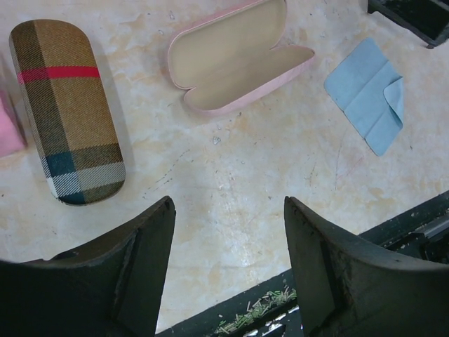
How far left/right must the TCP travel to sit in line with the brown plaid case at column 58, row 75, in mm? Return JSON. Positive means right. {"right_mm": -138}
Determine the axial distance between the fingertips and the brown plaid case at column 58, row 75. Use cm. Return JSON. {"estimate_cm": 11.4}
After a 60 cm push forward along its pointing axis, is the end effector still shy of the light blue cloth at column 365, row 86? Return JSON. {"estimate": false}
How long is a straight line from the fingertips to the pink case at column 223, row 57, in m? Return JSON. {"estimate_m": 0.224}
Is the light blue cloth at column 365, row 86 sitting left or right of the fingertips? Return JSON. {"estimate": "right"}
